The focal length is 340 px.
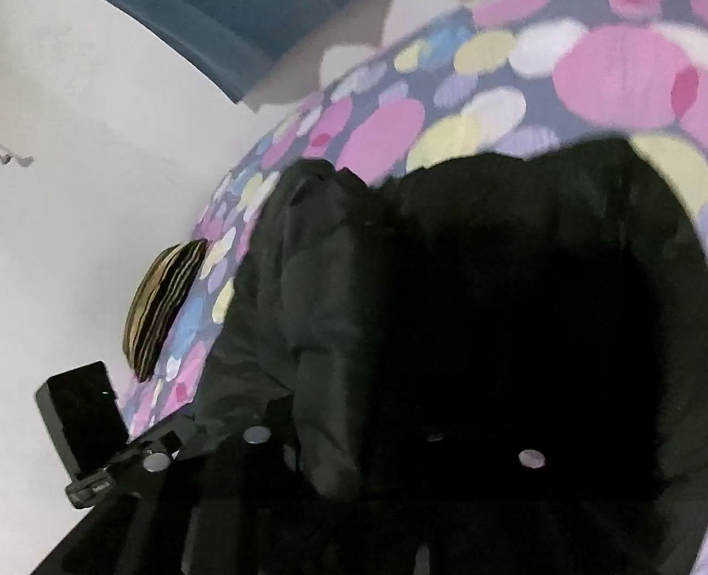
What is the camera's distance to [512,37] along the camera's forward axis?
0.994 ft

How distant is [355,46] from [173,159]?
0.859 m

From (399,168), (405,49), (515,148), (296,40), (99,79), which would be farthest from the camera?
(99,79)

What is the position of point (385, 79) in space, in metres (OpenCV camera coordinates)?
(0.055, -0.352, 0.488)

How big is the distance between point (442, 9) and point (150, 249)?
118.8 cm

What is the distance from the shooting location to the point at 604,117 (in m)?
0.190

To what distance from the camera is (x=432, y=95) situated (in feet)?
1.258

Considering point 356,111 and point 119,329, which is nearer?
point 356,111

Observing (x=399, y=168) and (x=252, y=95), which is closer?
(x=399, y=168)

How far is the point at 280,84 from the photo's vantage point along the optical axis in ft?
2.656

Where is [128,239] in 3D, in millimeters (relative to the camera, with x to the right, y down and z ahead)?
(-807, -176, 1002)

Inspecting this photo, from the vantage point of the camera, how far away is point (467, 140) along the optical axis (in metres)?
0.301

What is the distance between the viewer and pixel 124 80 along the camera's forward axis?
76.0 cm

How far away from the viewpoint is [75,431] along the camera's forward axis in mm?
173

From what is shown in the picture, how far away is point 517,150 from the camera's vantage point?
0.819 feet

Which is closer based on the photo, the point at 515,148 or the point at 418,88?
the point at 515,148

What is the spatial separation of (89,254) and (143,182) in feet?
1.085

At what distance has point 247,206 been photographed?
69.8 centimetres

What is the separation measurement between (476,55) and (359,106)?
0.225m

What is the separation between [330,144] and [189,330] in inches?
17.63

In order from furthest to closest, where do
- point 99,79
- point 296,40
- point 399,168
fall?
point 99,79 > point 296,40 > point 399,168

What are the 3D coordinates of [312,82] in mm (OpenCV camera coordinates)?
(-109, -562, 793)

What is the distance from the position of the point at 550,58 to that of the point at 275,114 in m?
0.849
